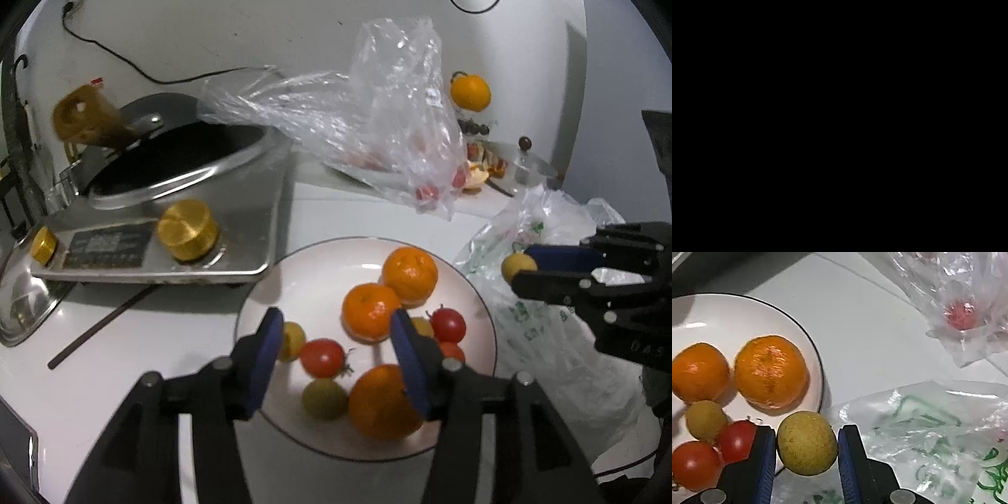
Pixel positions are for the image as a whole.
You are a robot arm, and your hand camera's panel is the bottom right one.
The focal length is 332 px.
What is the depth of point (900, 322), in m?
0.290
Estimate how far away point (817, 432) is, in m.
0.118
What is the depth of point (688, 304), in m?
0.257
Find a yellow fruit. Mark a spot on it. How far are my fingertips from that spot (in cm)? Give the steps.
Where the fingertips would meet: at (807, 439), depth ~ 12.9 cm
Yellow fruit: at (807, 442), depth ~ 11.5 cm
Ahead = object depth - fingertip depth = 11.5 - 12.9 = -1.4 cm
Right of the fingertips ~ 0.0 cm
Down from the fingertips ~ -0.3 cm
Straight-line distance = sqrt(ahead**2 + right**2 + down**2) = sqrt((-1.4)**2 + 0.0**2 + (-0.3)**2) = 1.4 cm
